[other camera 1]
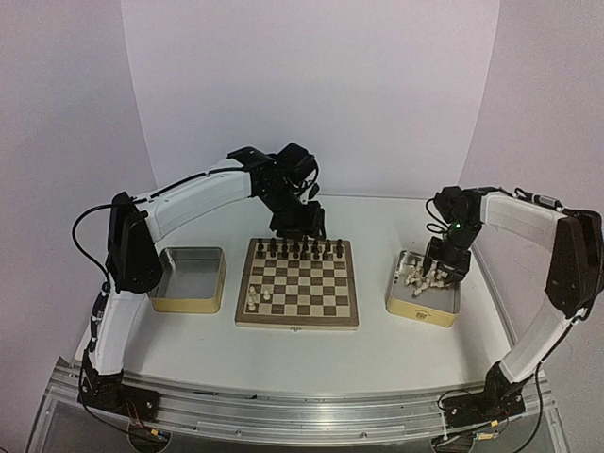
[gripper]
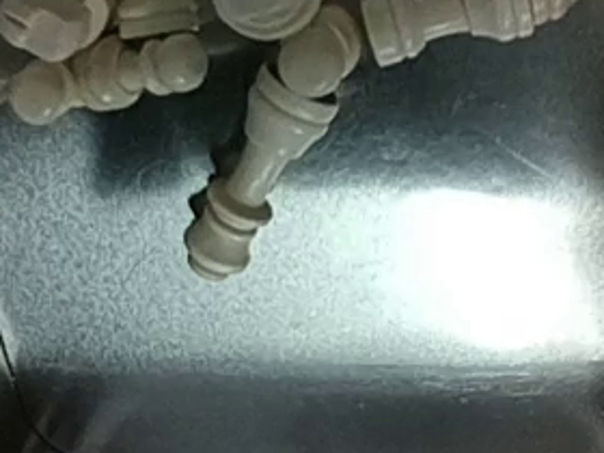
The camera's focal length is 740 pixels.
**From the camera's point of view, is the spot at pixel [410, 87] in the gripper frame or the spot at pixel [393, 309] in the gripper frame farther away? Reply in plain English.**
The spot at pixel [393, 309] in the gripper frame is the more distant one.

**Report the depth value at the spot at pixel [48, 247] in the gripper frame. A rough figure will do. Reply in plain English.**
About 7 in from the camera.

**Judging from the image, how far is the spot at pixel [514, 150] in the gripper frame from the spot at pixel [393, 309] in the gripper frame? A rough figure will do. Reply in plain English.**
Around 2 in, point to point.

